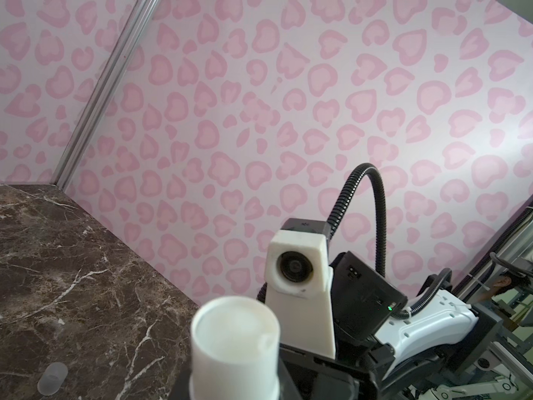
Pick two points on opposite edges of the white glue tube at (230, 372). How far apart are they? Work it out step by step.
Physical size ≈ 2.1 cm
Opposite edges: (192, 372), (277, 373)
Size in pixels = √((277 − 192)² + (373 − 372)²) = 85 px
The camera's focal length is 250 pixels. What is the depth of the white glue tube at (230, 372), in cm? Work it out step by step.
Distance = focal length × physical size ÷ size in pixels = 250 × 2.1 ÷ 85 = 6.2 cm
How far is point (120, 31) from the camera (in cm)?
64.1
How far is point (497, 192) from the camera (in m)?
0.590
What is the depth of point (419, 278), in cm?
64.3
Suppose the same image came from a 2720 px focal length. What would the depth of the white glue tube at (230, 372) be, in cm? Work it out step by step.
Distance = focal length × physical size ÷ size in pixels = 2720 × 2.1 ÷ 85 = 67.2 cm
